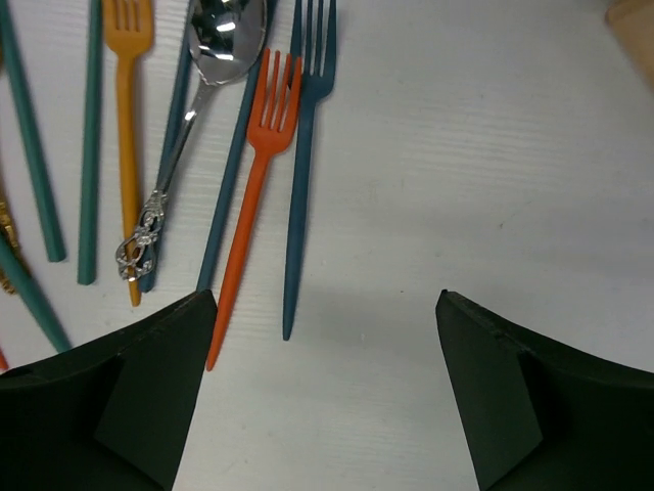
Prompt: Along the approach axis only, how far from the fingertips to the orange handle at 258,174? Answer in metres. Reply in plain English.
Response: Along the tool axis, the orange handle at 258,174 sits beyond the tool tip by 0.076m.

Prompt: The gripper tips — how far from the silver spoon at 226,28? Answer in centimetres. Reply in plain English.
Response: Distance from the claw tips to the silver spoon at 226,28 is estimated at 12.7cm.

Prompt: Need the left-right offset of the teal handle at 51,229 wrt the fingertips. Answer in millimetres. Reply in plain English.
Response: Measured sideways from the fingers, the position of the teal handle at 51,229 is 146mm to the left.

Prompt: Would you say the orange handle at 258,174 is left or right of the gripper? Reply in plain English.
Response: The orange handle at 258,174 is positioned to the gripper's left.

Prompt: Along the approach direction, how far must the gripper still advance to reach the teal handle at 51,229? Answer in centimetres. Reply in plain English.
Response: Along the gripper's pointing direction, the teal handle at 51,229 lies ahead of the fingertips by 6.3cm.

